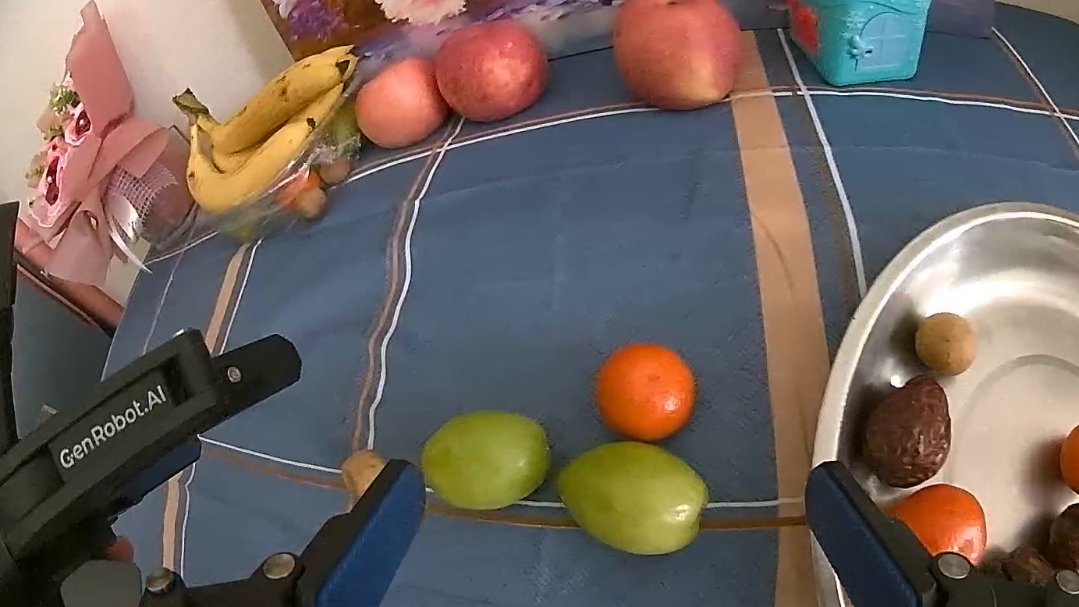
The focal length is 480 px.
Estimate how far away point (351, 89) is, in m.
0.29
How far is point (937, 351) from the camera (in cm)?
15.0
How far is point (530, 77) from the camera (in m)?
0.27
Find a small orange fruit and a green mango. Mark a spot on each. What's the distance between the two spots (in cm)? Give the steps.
Small orange fruit: pixel (646, 388), depth ≈ 16.4 cm
Green mango: pixel (633, 497), depth ≈ 14.6 cm
Gap across the image ≈ 3.4 cm
Depth gap = 16.4 − 14.6 = 1.8 cm
Straight-line distance = √(gap across the image² + depth gap²) = √(3.4² + 1.8²) = 3.8 cm
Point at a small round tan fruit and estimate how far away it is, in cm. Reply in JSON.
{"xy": [945, 346], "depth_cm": 14.8}
